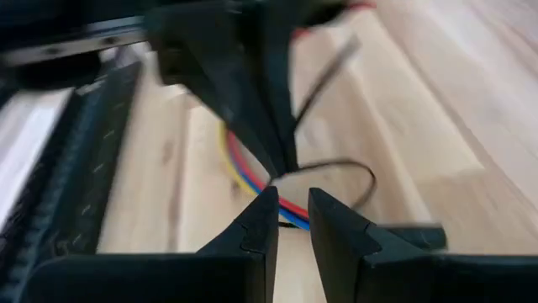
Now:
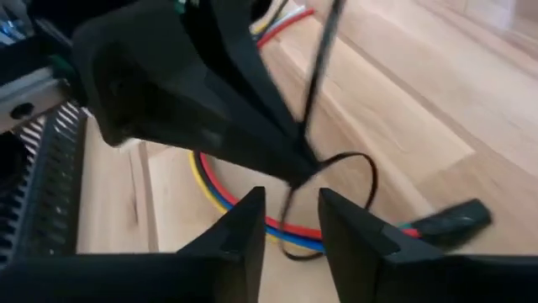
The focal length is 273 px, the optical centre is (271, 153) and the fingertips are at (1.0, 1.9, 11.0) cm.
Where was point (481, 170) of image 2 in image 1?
[482, 185]
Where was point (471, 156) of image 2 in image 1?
[476, 169]
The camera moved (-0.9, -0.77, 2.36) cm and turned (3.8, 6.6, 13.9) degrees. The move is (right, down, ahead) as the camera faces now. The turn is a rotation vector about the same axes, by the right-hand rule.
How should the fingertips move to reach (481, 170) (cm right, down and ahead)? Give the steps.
In image 1: (482, 185)
Lens distortion: small
Corrected for the turn = (482, 185) rotated by (-3.8, -6.6, -13.9) degrees = (440, 156)
Shift in x = 440 - 481 = -41 px
Pixels from centre = 440 - 271 = 169 px
Depth = (focal length × move right - pixels from centre × move ahead) / shift = (273 × (-0.9) - 169 × 2.36) / (-41) = (-245.7 - 398.84) / (-41) = -644.54 / (-41) = 15.7 cm
Right of the camera ≈ 12.3 cm
Down from the camera ≈ 1.0 cm
From the fingertips = (right, down, depth) - fingertips = (12.3, 1.0, 15.7) - (1.0, 1.9, 11.0) = (11.3, -0.9, 4.7) cm
Would closing now pinch that exact spot? no
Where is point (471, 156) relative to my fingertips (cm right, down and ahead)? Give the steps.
In image 1: (476, 169)
Lens distortion: small
Corrected for the turn = (476, 169) rotated by (-3.8, -6.6, -13.9) degrees = (431, 143)
Shift in x = 431 - 471 = -40 px
Pixels from centre = 431 - 271 = 160 px
Depth = (focal length × move right - pixels from centre × move ahead) / shift = (273 × (-0.9) - 160 × 2.36) / (-40) = (-245.7 - 377.6) / (-40) = -623.3 / (-40) = 15.6 cm
Right of the camera ≈ 11.6 cm
Down from the camera ≈ 0.1 cm
From the fingertips = (right, down, depth) - fingertips = (11.6, 0.1, 15.6) - (1.0, 1.9, 11.0) = (10.6, -1.8, 4.6) cm
Would closing now pinch that exact spot? no
